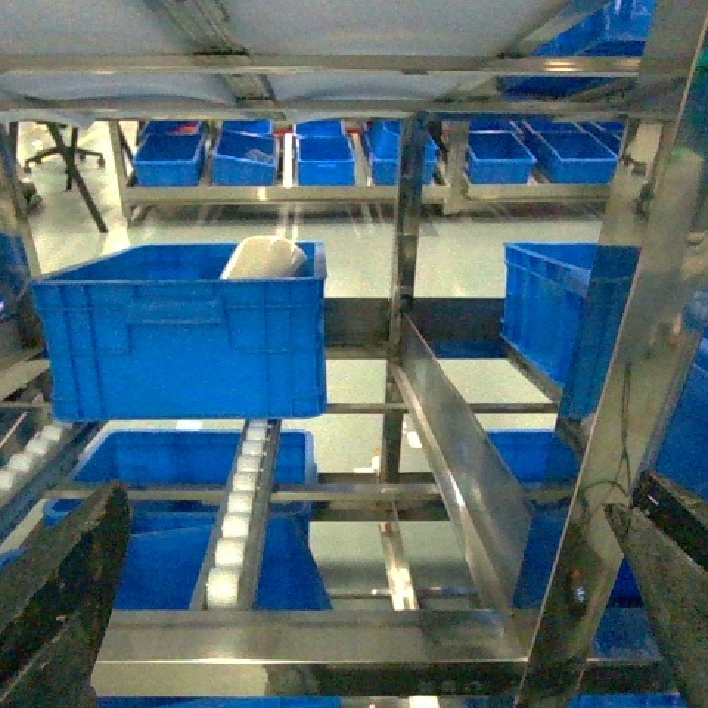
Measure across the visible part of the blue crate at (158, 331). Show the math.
Physical size ≈ 30.3 cm
Edges: (46, 333), (324, 330)
Size in pixels = sqrt((324 - 46)^2 + (333 - 330)^2) = 278 px
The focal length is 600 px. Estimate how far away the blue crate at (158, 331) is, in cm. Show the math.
Depth = focal length * physical size / size in pixels = 600 * 30.3 / 278 = 65.4 cm
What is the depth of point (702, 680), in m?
0.09
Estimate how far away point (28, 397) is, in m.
1.02
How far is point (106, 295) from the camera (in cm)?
62.3
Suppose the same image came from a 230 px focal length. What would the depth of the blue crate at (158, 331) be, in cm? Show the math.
Depth = focal length * physical size / size in pixels = 230 * 30.3 / 278 = 25.1 cm
